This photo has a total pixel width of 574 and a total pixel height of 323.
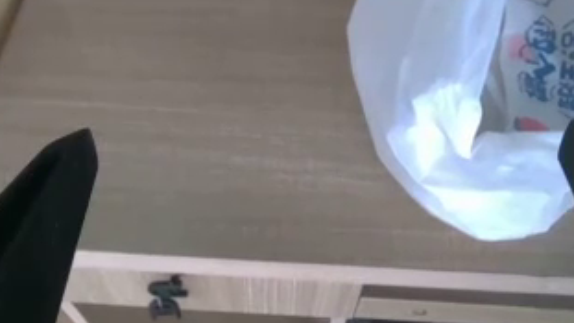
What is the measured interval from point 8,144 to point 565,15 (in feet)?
1.607

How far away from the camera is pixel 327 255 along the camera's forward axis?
0.422m

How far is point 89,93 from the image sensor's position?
0.500 metres

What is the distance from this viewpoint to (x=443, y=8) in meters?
0.381

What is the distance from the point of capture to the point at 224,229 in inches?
16.96

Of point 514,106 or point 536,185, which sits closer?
point 536,185

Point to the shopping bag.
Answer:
(510, 32)

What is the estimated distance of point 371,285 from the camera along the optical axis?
19.73 inches

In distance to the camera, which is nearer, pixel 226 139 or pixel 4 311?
pixel 4 311

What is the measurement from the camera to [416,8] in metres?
0.404

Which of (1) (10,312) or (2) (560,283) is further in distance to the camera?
(2) (560,283)

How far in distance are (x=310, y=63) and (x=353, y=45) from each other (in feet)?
0.176

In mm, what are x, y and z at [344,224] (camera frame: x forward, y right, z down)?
(438, 41, 46)

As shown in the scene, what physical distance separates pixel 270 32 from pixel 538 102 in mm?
236

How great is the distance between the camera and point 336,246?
1.402 ft

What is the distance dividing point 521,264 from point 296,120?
199 millimetres

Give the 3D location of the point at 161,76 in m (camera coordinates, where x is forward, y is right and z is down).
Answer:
(0.514, -0.107, -0.072)

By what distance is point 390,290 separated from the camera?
50.2cm
